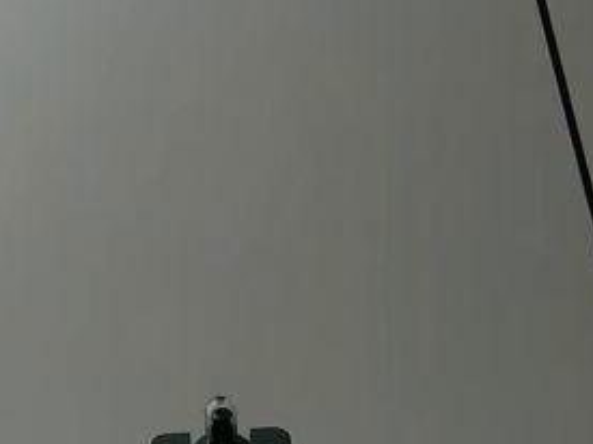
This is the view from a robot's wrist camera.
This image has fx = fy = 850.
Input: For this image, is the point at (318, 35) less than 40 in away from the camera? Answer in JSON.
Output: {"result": true}
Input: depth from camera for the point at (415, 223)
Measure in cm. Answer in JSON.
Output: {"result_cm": 46.5}
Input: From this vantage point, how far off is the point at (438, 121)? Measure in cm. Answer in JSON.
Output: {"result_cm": 45.0}
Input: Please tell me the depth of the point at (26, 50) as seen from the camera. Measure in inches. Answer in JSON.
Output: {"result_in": 19.3}
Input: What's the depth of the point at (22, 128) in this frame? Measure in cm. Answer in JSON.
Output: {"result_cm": 50.6}
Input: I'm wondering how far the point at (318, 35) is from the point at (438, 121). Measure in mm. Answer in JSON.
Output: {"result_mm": 78}
